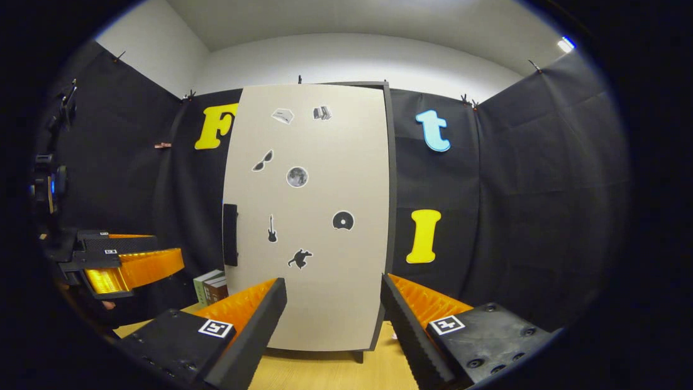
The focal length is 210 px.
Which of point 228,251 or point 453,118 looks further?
point 453,118

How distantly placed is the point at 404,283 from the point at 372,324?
1.165ft

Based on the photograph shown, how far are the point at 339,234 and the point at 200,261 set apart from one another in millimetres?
806

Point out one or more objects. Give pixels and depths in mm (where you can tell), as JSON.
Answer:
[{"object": "table", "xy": [328, 377]}, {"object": "black vertical handle", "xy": [231, 234], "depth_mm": 348}]

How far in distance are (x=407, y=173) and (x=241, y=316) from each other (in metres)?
0.894

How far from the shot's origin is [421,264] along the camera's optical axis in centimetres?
87.5

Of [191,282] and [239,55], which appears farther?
[239,55]

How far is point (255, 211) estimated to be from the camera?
366 mm

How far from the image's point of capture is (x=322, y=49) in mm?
1024

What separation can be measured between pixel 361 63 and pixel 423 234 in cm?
116.3

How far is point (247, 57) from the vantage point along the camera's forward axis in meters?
0.986

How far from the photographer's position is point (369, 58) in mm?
1010

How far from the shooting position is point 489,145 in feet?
2.749

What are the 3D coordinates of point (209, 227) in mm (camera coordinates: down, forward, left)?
(173, 739, 609)

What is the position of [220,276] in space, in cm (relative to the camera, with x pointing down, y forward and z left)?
(32.8, 54.3, 42.6)

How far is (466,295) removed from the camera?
0.847m

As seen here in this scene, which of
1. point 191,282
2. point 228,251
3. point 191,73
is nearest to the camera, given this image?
point 228,251

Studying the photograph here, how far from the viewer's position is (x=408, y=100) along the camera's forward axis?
0.924m
